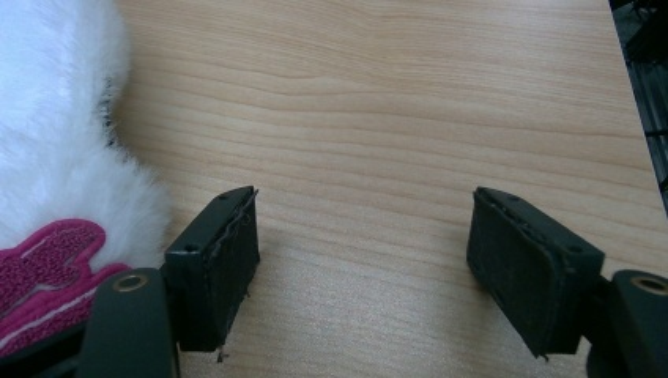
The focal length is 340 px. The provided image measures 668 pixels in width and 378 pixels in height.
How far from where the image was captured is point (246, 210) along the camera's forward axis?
82mm

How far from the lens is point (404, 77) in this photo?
5.64 inches

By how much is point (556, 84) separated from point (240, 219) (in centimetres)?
14.0

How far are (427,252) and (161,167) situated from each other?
3.76 inches

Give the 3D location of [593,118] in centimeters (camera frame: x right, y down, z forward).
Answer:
(10.2, -2.8, 13.2)

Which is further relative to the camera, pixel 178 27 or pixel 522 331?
pixel 178 27

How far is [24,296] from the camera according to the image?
7.1 cm

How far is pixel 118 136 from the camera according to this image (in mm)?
129

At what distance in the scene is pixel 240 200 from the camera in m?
0.08

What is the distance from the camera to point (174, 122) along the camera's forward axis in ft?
0.43

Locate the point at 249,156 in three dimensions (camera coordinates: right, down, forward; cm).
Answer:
(-3.0, -1.2, 12.3)

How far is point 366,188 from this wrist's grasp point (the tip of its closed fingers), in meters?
0.01

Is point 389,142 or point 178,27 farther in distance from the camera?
point 178,27

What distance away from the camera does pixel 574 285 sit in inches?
2.39

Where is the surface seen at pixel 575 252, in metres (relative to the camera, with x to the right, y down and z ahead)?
(0.043, 0.011, 0.060)

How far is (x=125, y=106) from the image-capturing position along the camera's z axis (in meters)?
0.14

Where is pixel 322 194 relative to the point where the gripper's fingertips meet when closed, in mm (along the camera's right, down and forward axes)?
(-13, -7, 3)

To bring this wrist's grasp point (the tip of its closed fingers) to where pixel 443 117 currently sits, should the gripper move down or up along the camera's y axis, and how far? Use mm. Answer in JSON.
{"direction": "up", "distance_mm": 36}

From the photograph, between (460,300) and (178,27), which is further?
(178,27)

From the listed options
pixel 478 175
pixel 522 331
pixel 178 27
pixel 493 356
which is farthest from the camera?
pixel 178 27

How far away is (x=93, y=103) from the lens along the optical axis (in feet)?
0.32

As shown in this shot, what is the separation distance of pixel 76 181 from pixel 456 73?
14.0 cm

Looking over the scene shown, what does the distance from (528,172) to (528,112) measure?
0.095 ft

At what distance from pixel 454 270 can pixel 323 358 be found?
0.05 meters

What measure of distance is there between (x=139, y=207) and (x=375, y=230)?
70mm

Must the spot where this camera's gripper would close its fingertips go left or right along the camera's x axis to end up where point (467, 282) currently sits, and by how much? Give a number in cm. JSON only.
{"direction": "right", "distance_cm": 3.1}

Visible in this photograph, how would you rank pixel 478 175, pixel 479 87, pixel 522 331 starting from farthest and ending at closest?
1. pixel 479 87
2. pixel 478 175
3. pixel 522 331
